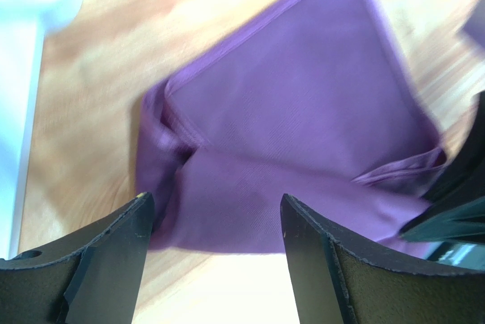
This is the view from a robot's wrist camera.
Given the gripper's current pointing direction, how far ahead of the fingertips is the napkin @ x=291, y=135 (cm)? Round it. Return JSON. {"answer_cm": 7}
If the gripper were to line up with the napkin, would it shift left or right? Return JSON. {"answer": "right"}
